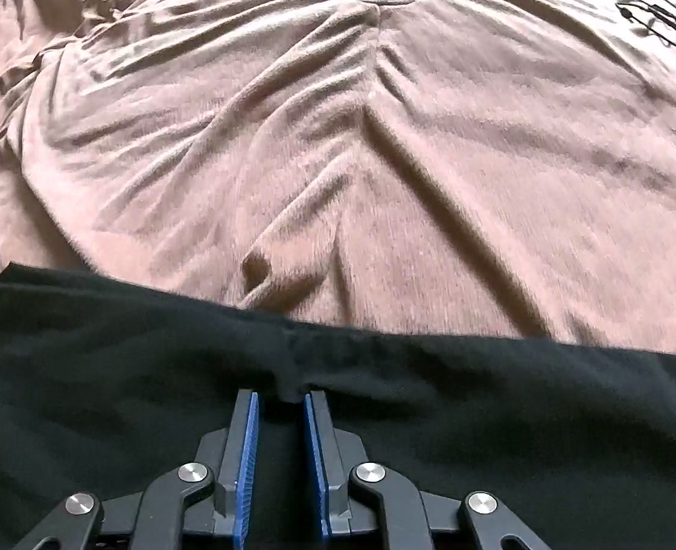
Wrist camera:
camera range to the pants at [104, 384] = 11.6 cm.
the brown blanket at [345, 142] depth from viewpoint = 18.4 cm.
viewer distance to pixel [227, 12] = 26.1 cm.
farther object (pixel [392, 395] | pixel [337, 539]) = Pixel [392, 395].
pixel [535, 283] depth (from camera) = 13.7 cm.
depth order pixel [333, 406] vs pixel [472, 135] - farther = Pixel [472, 135].
3D dist the pants at [104, 384] to pixel [472, 135] = 19.7 cm.
pixel [100, 56] distance from viewpoint = 27.3 cm.
